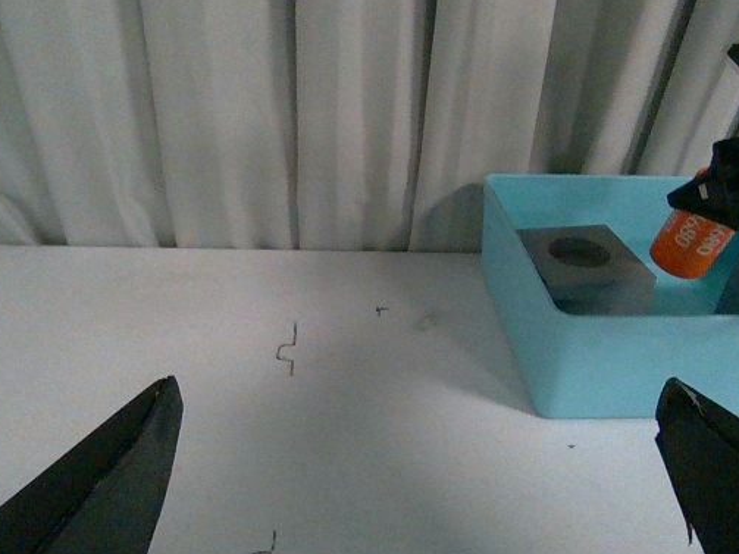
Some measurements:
| extra depth of the spot at pixel (27, 175) over the spot at pixel (736, 509) | 51.6 centimeters |
| camera-to-spot at pixel (363, 187) distance | 60.4 centimeters |
| 3D distance between the spot at pixel (363, 187) and the spot at pixel (648, 288) | 28.3 centimeters |
| sensor-to-spot at pixel (648, 288) distance | 46.7 centimeters |
| distance from camera to the spot at pixel (633, 206) | 60.8 centimeters |
| distance the spot at pixel (27, 175) to the spot at pixel (736, 509) | 67.4 centimeters |
| farther one between the spot at pixel (478, 385) and the spot at pixel (150, 475) | The spot at pixel (478, 385) |
